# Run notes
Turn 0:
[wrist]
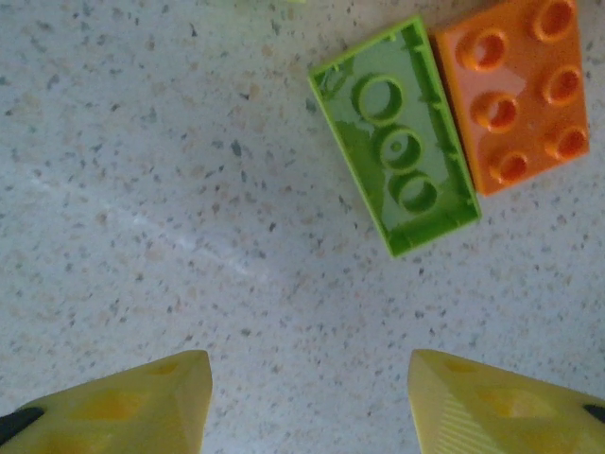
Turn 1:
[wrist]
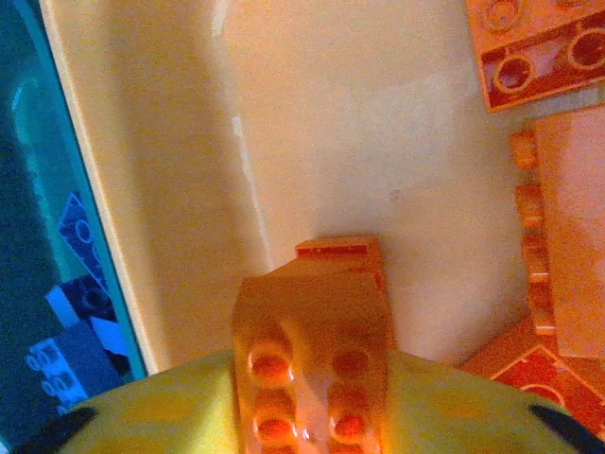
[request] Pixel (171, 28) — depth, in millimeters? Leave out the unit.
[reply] 138
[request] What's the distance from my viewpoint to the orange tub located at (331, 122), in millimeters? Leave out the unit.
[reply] 140
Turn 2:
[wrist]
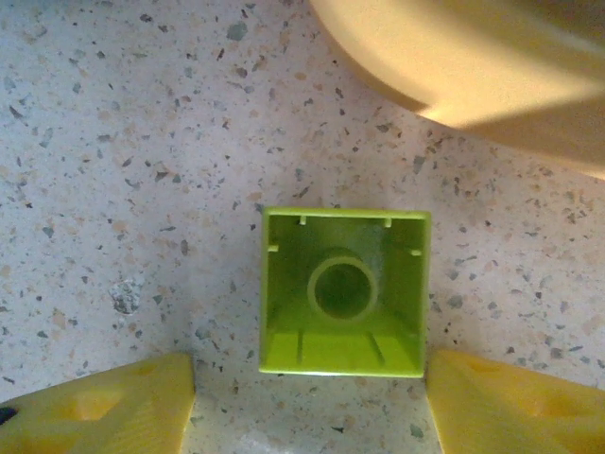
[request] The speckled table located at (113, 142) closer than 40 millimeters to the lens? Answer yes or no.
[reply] No.
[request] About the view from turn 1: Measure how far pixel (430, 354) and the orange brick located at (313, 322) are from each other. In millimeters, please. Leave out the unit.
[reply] 91
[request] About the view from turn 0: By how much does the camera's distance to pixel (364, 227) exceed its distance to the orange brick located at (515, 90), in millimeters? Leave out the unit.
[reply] 36
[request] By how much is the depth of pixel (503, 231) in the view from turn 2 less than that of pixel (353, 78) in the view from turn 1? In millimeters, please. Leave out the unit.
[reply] 41
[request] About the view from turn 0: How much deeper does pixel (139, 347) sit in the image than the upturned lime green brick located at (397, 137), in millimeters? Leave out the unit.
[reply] 42
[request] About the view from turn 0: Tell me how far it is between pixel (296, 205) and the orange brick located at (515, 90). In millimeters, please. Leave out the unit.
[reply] 71
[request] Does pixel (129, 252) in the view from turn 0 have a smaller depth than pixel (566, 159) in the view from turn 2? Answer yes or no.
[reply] No.
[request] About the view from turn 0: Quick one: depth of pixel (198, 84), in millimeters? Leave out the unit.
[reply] 107
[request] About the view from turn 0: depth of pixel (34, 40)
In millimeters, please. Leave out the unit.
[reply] 100
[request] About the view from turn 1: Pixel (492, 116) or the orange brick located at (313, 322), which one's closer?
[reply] orange brick located at (313, 322)
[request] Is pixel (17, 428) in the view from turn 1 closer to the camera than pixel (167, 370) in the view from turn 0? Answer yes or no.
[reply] No.
